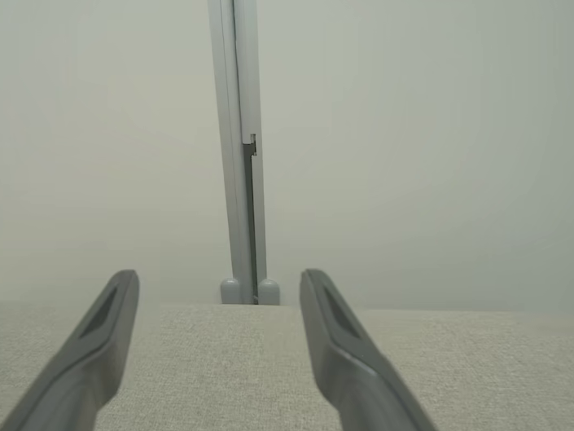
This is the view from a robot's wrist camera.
<question>From the camera's point of view, is point (554, 7) or point (46, 319) farther away? Reply in plain English.</question>
<answer>From the camera's viewpoint, the farther of point (46, 319) and point (554, 7) is point (554, 7).</answer>
<question>From the camera's point of view, is point (492, 100) or point (504, 353) farther away? Reply in plain English.</question>
<answer>From the camera's viewpoint, the farther of point (504, 353) and point (492, 100) is point (492, 100).</answer>
<question>From the camera's point of view, is point (140, 28) or point (13, 210) farther away? Reply in plain English.</question>
<answer>From the camera's viewpoint, the farther of point (13, 210) and point (140, 28) is point (13, 210).</answer>
<question>Point (45, 138) — depth? Reply in plain English.</question>
<answer>The depth of point (45, 138) is 26.1 inches.</answer>
<question>I'm wondering how far point (45, 138) is from point (554, 7). Reply in plain English.</question>
<answer>The direct distance between point (554, 7) and point (45, 138) works out to 30.7 inches.</answer>
